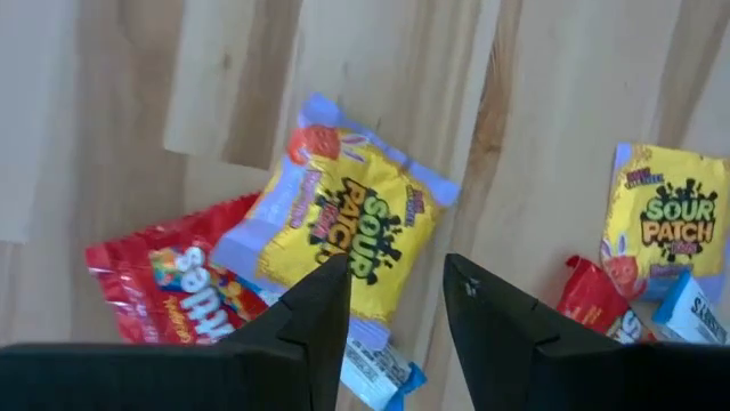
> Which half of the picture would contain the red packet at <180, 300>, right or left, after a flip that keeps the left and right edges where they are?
Left.
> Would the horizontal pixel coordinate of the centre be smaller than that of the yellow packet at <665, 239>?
Yes.
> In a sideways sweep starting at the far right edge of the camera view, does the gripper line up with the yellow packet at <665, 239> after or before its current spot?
Before.
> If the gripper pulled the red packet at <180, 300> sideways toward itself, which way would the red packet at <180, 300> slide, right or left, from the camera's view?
Right.
